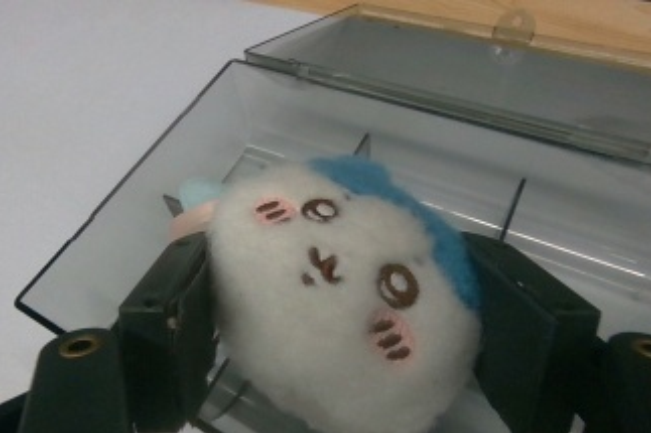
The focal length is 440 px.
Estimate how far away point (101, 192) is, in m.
0.214
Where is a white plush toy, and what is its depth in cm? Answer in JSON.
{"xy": [343, 274], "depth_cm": 7.1}
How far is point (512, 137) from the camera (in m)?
0.147
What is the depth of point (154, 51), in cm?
27.2
